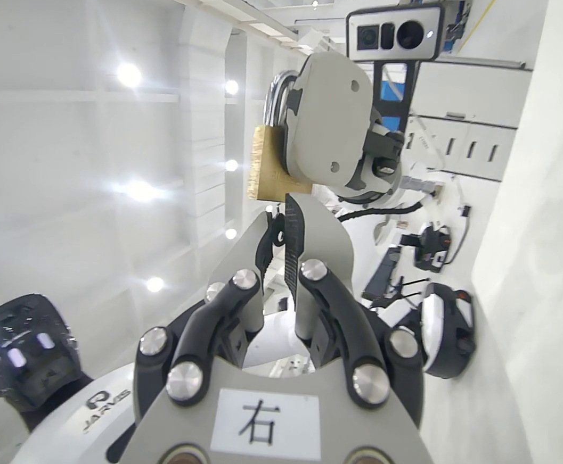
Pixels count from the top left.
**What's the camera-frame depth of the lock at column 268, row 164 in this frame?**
approximately 11.8 cm

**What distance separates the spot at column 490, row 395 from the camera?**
approximately 34.9 cm

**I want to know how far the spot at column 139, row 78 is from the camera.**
approximately 295.4 cm

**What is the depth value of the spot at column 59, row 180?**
approximately 260.3 cm

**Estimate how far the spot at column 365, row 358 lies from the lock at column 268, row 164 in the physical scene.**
approximately 8.6 cm

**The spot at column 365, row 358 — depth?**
approximately 6.6 cm

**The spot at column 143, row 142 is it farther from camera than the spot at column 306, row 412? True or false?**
true

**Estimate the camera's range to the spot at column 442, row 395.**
approximately 54.7 cm

